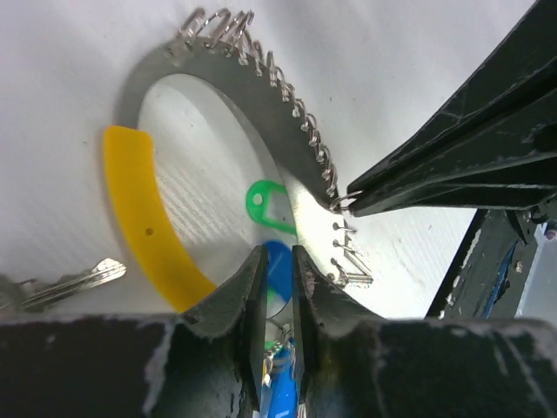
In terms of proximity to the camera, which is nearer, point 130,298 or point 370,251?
point 130,298

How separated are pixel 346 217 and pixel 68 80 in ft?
0.491

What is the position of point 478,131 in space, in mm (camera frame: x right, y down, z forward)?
(64, -26, 111)

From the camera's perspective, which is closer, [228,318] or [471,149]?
[228,318]

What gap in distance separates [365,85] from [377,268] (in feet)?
0.384

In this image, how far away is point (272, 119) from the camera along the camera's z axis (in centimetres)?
16.7

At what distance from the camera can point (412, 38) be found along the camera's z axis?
248mm

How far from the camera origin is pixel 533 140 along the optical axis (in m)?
0.098

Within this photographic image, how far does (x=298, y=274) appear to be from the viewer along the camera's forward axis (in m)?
0.110

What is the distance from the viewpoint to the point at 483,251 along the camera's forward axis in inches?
12.09

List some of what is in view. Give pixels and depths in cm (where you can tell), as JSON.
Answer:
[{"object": "keyring", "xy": [261, 104]}, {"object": "green tag", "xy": [268, 204], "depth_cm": 16.8}, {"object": "blue tag", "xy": [281, 273], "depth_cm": 16.5}]

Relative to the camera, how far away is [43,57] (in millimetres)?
115

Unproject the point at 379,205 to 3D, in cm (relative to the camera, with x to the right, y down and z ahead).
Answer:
(4.1, -0.1, 14.5)

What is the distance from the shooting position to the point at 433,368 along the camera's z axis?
3.0cm

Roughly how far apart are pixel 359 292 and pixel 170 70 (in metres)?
0.159

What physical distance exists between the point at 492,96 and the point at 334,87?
105 millimetres

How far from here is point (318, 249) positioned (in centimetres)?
18.4
